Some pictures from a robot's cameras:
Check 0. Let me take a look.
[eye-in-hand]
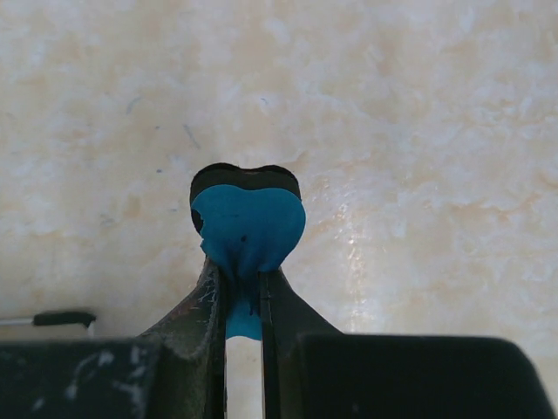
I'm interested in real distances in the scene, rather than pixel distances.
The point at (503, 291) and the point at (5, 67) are 0.45 m apart.
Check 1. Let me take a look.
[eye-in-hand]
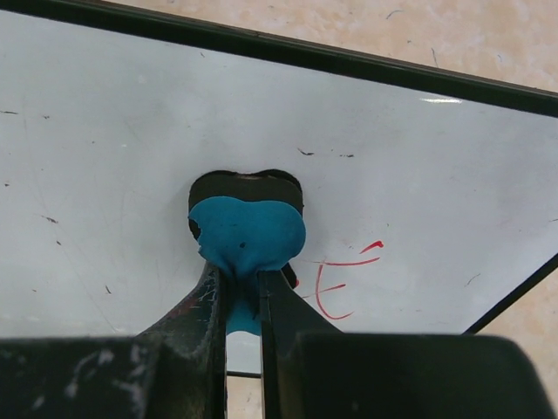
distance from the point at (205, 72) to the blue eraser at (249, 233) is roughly 0.05 m
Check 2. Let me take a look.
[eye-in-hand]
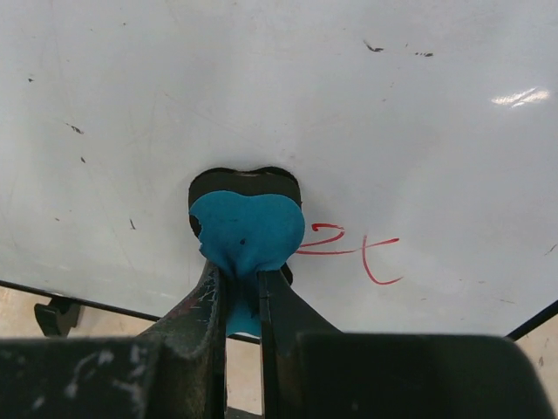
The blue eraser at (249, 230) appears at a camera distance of 0.12 m.
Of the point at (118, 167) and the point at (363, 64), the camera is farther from the point at (118, 167).
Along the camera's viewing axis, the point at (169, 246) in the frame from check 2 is 0.16 m out.
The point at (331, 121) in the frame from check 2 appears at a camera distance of 0.11 m.
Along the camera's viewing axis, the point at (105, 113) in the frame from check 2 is 0.12 m out.
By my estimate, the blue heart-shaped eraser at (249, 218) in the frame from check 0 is 0.12 m from the camera.
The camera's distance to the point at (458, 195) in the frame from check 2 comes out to 0.12 m.
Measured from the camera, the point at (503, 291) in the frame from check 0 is 0.32 m away.
